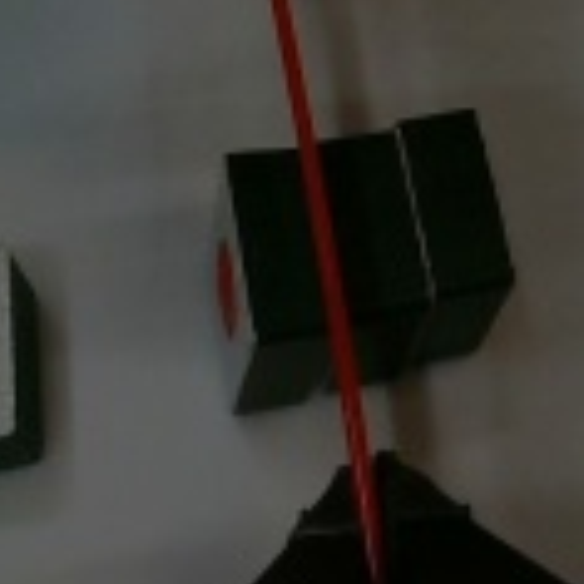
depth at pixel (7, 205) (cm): 21.1
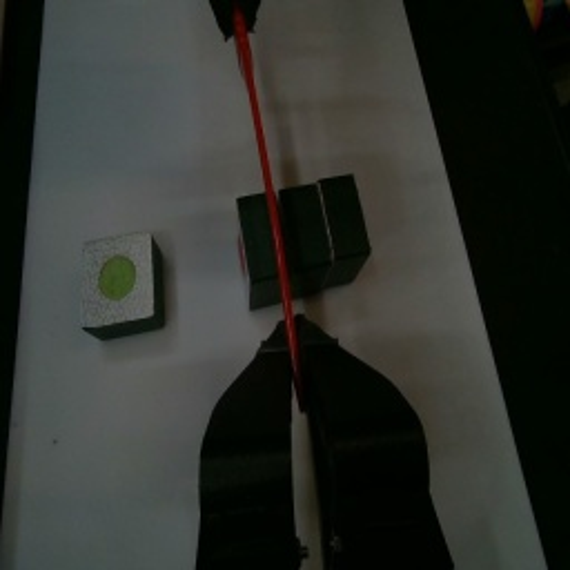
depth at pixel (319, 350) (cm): 10.9
